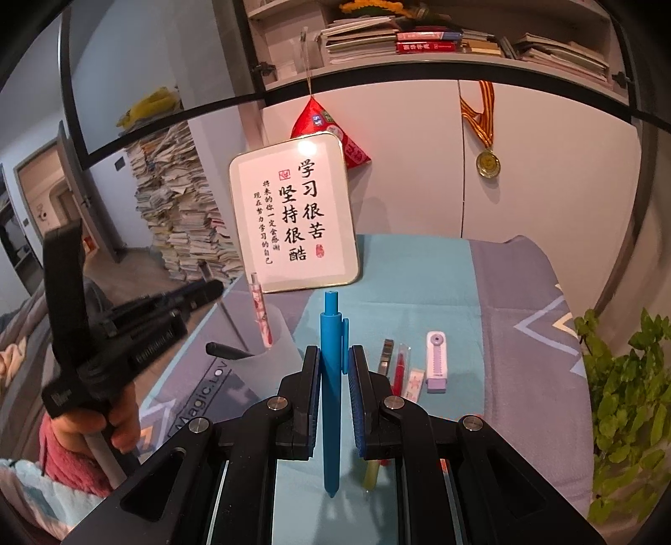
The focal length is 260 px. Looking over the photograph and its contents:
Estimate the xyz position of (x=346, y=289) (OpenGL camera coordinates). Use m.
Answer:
(0.020, -0.004, -0.398)

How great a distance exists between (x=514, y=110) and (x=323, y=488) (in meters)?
0.711

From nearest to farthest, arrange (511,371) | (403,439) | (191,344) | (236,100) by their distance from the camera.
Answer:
(403,439), (511,371), (191,344), (236,100)

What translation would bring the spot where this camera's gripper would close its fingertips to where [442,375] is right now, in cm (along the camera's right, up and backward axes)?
(11.4, -5.7, -11.6)

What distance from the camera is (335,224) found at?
1.245 feet

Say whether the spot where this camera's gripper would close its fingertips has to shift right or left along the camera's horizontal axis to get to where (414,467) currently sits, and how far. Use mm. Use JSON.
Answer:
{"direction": "right", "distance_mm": 19}

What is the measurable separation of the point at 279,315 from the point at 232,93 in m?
0.625

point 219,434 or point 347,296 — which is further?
point 347,296

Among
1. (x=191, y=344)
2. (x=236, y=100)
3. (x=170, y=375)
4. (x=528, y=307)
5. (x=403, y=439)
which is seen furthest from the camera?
(x=236, y=100)

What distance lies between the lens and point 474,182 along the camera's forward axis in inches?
20.13

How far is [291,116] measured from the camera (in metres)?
0.565

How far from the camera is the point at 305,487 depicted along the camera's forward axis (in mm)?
190

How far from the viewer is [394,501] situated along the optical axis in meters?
0.166

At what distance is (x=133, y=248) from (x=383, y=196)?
3.091m

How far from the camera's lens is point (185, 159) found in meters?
0.825

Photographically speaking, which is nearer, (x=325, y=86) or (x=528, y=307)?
(x=528, y=307)

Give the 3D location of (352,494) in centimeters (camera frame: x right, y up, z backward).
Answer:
(1.7, -18.9, -17.9)

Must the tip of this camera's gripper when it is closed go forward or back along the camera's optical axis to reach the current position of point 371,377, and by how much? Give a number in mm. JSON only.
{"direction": "back", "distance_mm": 34}

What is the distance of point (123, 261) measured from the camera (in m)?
2.279

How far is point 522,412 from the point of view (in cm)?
19.4

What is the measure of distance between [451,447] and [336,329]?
7.2cm

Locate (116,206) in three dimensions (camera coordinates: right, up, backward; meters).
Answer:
(-2.344, 0.861, -1.968)

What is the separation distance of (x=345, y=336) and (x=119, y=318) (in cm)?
18.2

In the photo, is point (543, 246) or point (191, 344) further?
point (543, 246)

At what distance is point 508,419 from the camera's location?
0.194m

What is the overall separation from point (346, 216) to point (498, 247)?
28.7 cm

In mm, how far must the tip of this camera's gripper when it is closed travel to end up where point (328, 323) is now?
24
